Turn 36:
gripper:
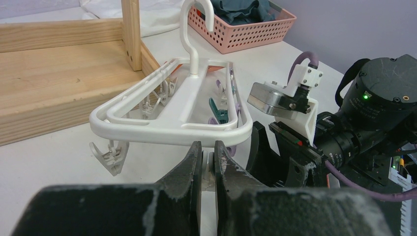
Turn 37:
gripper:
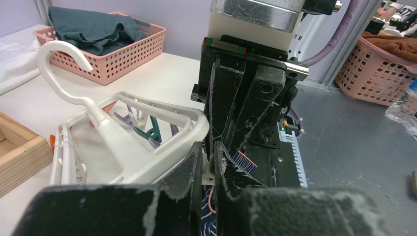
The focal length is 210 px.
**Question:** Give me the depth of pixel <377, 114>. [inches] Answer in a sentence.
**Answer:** I'd estimate 26.5 in.

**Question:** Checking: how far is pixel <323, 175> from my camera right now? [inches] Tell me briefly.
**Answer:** Around 17.3 in.

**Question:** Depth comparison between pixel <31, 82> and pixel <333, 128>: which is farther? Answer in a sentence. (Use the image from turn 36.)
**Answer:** Pixel <31, 82>, it's more distant.

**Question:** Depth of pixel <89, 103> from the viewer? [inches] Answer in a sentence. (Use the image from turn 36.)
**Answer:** It's roughly 12.7 in from the lens.

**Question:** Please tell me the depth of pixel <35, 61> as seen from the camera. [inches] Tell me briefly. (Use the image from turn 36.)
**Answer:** Around 15.9 in.

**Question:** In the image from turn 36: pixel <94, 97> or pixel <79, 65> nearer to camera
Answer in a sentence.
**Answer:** Pixel <94, 97> sits closer.

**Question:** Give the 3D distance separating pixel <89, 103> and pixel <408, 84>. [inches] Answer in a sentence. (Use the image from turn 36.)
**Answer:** That's roughly 15.1 in.

